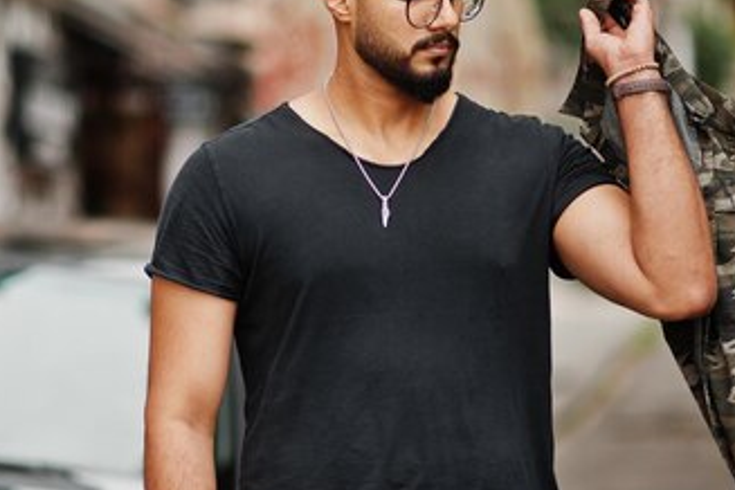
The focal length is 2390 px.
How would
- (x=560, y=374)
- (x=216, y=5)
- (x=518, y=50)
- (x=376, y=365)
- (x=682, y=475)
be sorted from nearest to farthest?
(x=376, y=365) → (x=682, y=475) → (x=560, y=374) → (x=216, y=5) → (x=518, y=50)

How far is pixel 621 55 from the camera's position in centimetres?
335

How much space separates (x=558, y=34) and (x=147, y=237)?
57.2m

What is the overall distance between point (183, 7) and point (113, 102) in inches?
94.9

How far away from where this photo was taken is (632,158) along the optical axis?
3.26m

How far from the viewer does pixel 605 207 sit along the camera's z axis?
10.9 feet

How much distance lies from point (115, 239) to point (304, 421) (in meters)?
3.23

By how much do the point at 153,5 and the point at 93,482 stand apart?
19799mm

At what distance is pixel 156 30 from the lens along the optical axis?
79.7 ft

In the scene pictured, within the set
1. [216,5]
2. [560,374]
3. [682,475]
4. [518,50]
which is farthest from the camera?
[518,50]

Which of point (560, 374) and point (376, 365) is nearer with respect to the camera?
point (376, 365)

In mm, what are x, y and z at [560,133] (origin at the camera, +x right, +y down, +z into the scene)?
(274, -158, 3398)

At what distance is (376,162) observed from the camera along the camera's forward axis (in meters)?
3.28

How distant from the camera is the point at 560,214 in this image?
3.34 m

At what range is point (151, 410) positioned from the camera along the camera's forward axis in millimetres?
3296

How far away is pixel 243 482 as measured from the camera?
10.8ft

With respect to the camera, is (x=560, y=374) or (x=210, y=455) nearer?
(x=210, y=455)

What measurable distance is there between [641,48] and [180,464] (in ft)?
2.83

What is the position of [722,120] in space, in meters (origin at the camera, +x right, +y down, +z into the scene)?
(0.52, -0.18, 3.48)

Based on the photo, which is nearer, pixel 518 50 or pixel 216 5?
pixel 216 5

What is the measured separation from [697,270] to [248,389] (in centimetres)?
65

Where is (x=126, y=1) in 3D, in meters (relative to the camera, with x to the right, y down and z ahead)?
(-2.36, -2.39, 23.45)

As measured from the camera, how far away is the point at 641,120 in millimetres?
3277
